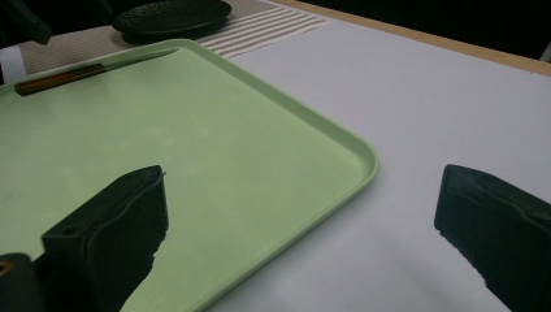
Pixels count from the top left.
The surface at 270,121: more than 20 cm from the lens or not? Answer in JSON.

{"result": true}

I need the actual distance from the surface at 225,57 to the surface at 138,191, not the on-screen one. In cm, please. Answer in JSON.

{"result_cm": 35.3}

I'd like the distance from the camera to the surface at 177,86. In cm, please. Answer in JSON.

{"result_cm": 32.8}

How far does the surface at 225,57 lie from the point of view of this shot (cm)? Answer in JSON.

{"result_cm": 39.1}

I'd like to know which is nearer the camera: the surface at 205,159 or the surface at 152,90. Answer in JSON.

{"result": "surface at 205,159"}

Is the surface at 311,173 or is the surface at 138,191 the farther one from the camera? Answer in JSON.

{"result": "surface at 311,173"}

